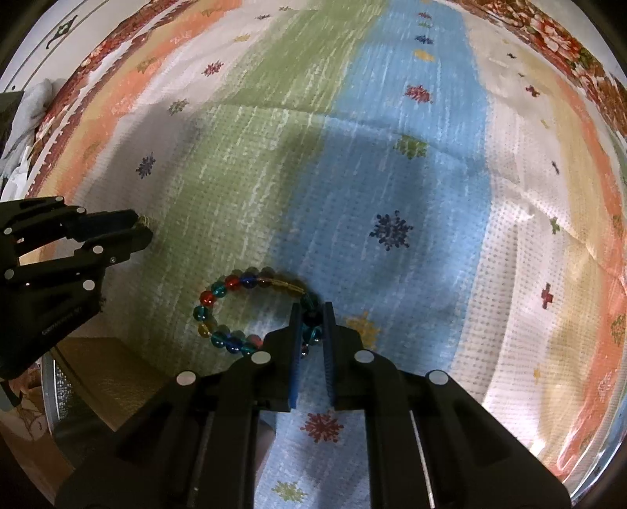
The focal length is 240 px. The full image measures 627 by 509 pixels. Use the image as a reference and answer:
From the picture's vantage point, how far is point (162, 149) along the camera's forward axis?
150 mm

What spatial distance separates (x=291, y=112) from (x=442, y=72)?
0.474 feet

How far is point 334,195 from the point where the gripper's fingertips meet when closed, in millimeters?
70

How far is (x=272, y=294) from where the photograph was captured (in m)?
0.127

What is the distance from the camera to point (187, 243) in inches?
5.37

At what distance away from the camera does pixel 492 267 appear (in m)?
0.117

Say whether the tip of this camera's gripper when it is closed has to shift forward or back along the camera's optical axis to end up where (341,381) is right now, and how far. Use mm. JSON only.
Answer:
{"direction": "back", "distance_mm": 60}

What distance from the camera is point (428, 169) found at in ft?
0.428

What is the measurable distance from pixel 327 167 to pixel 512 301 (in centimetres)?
14.6

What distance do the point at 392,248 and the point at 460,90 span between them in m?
0.159

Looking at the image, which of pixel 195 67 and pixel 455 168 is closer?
pixel 455 168

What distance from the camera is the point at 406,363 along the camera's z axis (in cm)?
11.2

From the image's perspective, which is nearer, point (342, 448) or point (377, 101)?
point (342, 448)

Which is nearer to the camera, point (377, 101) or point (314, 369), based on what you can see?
point (314, 369)

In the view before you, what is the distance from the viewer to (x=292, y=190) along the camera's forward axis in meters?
0.136

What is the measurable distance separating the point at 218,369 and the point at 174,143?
0.540ft

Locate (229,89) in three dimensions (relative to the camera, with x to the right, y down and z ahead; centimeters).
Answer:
(-6.9, -13.6, 15.7)

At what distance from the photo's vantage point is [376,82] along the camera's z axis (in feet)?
0.481

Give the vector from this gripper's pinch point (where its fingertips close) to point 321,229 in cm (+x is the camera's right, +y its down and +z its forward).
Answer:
(0.3, -4.9, 0.1)

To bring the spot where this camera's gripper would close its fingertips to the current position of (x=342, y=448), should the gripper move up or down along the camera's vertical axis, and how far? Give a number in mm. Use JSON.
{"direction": "down", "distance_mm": 73}

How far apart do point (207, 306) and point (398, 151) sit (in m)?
0.149

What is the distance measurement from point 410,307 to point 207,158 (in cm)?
15.8

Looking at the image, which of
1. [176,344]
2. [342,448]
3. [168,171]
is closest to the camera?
[342,448]

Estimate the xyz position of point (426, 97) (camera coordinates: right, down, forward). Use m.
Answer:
(0.087, -0.119, 0.141)

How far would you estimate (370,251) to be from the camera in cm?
12.6

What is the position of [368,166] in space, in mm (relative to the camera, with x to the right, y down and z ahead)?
(33, -52, 135)

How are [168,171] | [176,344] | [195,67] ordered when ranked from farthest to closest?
[195,67] → [168,171] → [176,344]
